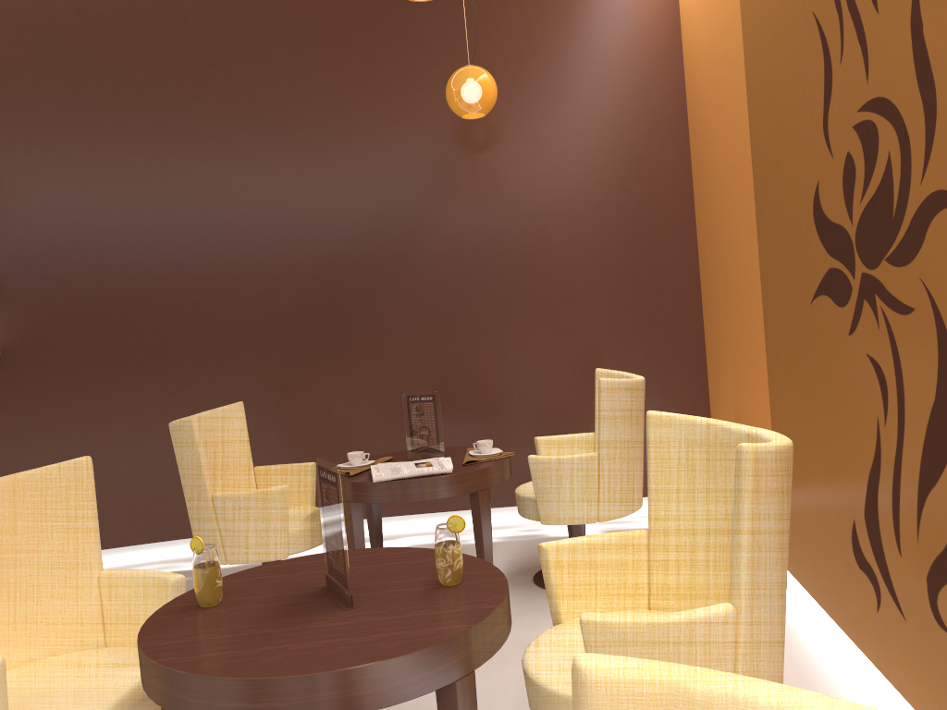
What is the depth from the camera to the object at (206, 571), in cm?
201.7
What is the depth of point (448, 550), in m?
1.986
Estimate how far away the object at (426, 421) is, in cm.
393.3
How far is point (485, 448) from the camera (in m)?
3.862
